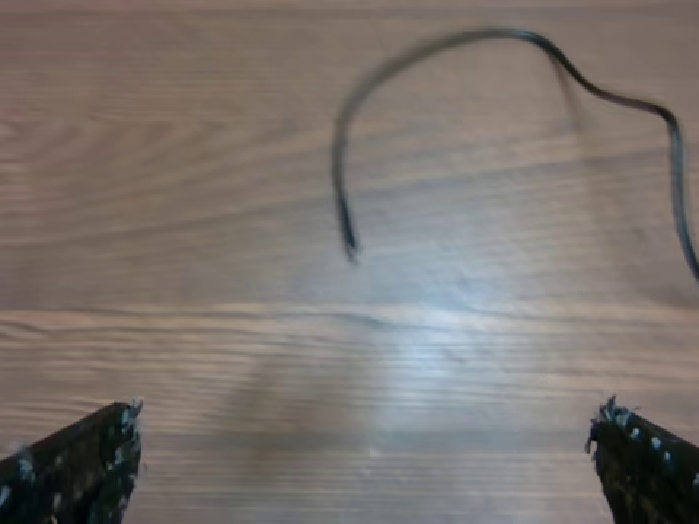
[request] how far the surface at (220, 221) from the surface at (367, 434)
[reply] My estimate is 6.1 in.
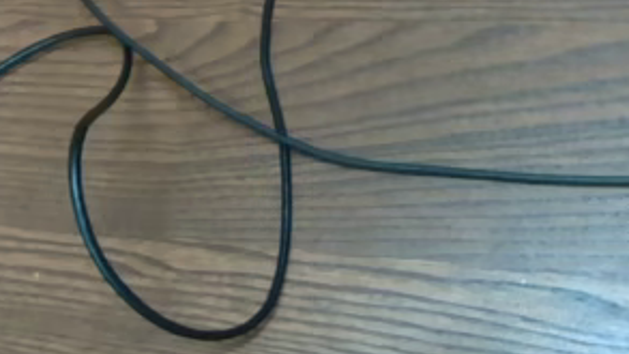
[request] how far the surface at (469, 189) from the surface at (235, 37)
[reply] My estimate is 5.7 in.
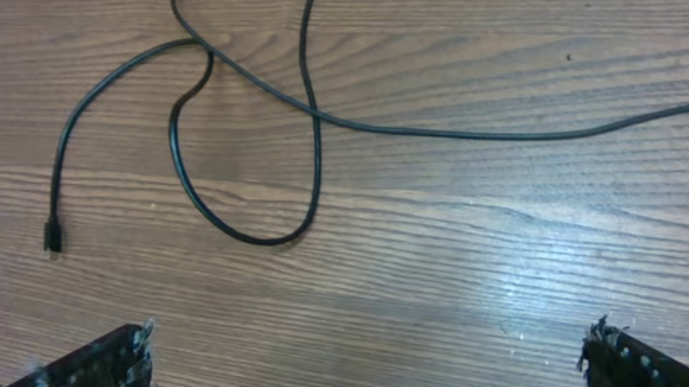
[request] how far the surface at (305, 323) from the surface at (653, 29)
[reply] My estimate is 12.0 in.
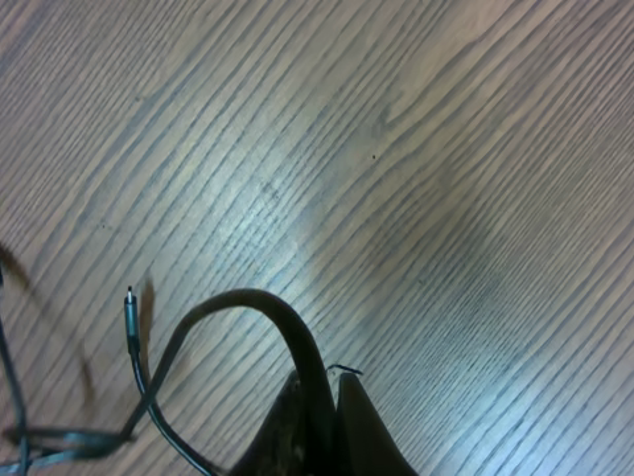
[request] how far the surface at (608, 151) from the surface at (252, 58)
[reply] My estimate is 9.0 in.
